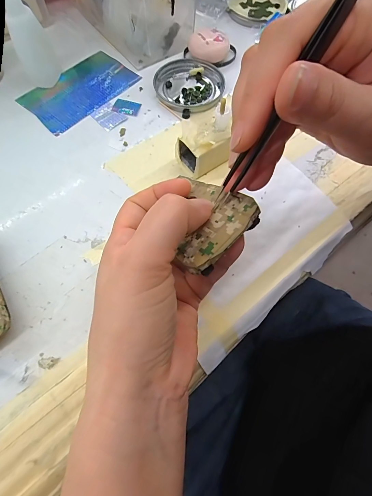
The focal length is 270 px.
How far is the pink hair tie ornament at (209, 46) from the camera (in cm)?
31.6
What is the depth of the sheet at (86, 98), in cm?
30.6
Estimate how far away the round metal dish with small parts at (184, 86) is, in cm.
30.5
